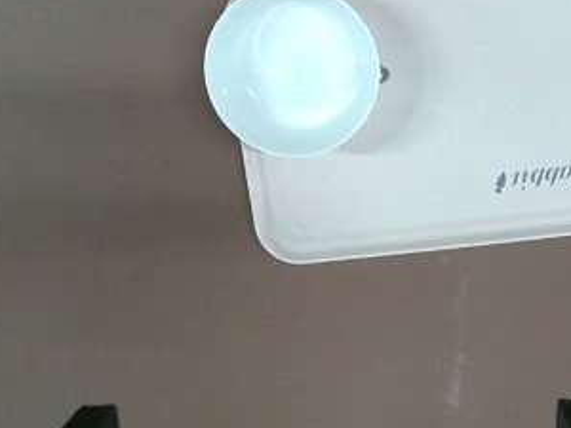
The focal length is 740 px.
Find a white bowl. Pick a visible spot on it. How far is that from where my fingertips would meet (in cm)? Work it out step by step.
Where the fingertips would meet: pixel (342, 416), depth ~ 16.4 cm
White bowl: pixel (292, 54), depth ~ 53.2 cm
Ahead = object depth - fingertip depth = 53.2 - 16.4 = 36.8 cm
Right of the fingertips ~ -5.9 cm
Down from the fingertips ~ -12.2 cm
Total distance = sqrt(ahead**2 + right**2 + down**2) = sqrt(36.8**2 + (-5.9)**2 + (-12.2)**2) = 39.2 cm
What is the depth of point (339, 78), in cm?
53.4
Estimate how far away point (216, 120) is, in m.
0.562
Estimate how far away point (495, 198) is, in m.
0.574
